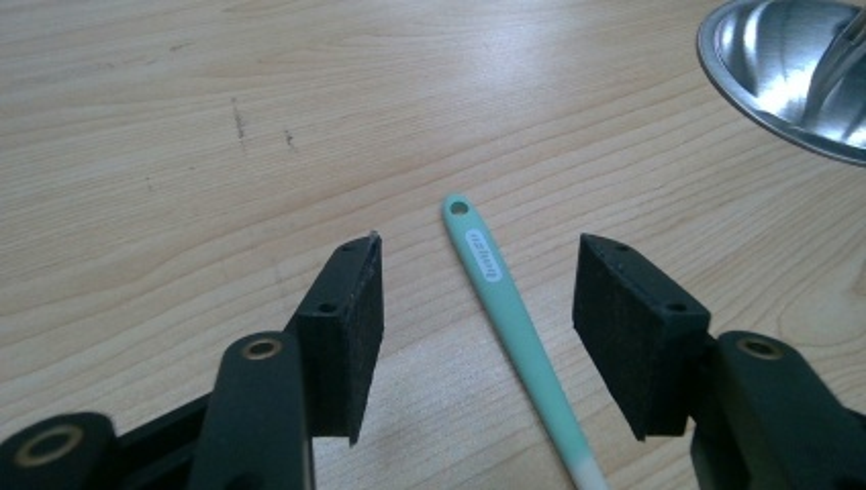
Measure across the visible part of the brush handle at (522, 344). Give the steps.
Actual size ≈ 1.3 cm
Endpoints: (504, 354), (537, 338)
Apparent size = √((537 - 504)² + (354 - 338)²) = 37 px
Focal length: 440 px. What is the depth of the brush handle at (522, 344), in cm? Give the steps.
Distance from the camera = focal length × actual size / apparent size = 440 × 1.3 / 37 = 15.5 cm
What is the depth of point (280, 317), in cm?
16.1
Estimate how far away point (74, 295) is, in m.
0.16
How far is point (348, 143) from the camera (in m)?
0.21
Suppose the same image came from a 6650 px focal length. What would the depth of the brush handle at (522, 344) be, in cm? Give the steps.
Distance from the camera = focal length × actual size / apparent size = 6650 × 1.3 / 37 = 233.6 cm
